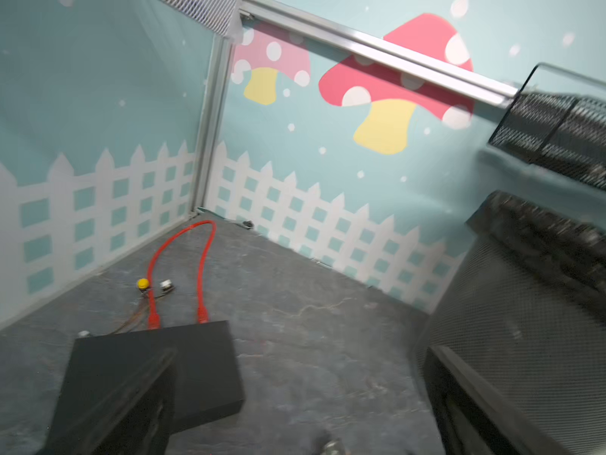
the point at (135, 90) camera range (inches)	14.4
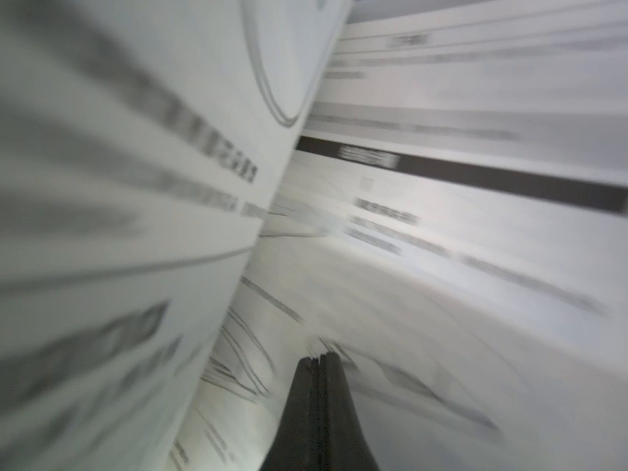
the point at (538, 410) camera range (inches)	2.7
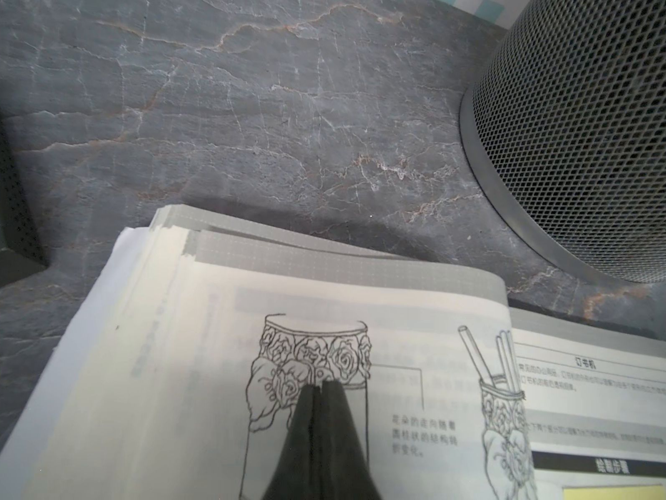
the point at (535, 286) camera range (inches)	8.1
